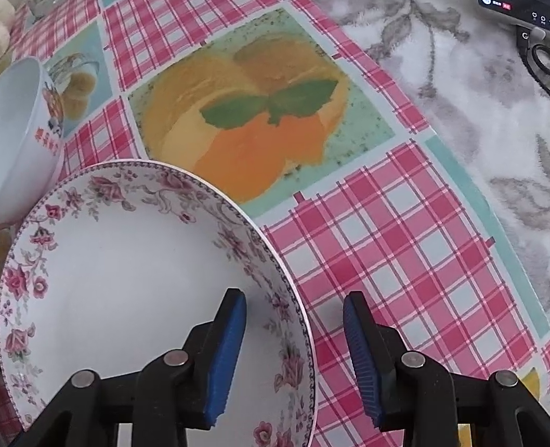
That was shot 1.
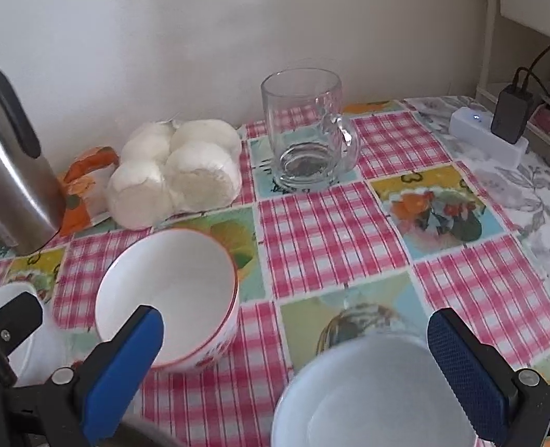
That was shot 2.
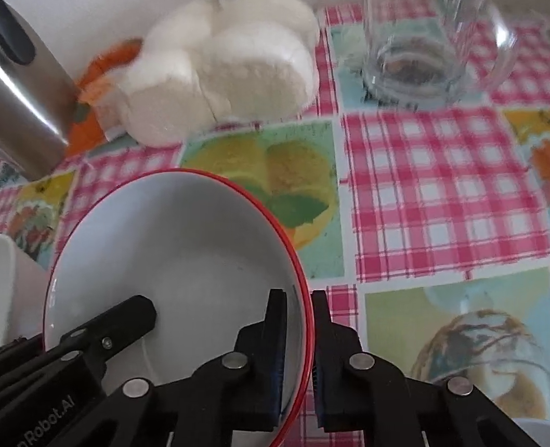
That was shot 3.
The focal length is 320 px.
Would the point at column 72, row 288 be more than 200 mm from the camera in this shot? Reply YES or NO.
NO.
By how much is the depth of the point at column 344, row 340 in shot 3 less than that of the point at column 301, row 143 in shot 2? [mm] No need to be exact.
227 mm.
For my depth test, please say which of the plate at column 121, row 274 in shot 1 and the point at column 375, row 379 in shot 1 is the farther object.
The plate at column 121, row 274 in shot 1.
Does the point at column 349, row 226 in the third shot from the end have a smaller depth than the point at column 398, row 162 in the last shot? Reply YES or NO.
YES.
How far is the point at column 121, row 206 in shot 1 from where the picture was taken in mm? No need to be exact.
145 mm.
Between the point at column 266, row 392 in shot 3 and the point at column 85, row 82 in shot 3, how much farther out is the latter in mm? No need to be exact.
212 mm.
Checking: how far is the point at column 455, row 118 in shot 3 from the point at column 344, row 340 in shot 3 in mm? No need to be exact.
188 mm.
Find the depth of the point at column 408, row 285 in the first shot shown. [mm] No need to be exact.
125 mm.
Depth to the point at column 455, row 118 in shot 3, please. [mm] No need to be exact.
193 mm.
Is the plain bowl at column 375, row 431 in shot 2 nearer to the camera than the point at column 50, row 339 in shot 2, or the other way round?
The plain bowl at column 375, row 431 in shot 2.
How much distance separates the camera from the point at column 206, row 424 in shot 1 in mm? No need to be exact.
62 mm.
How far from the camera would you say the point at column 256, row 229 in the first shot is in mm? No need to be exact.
112 mm.
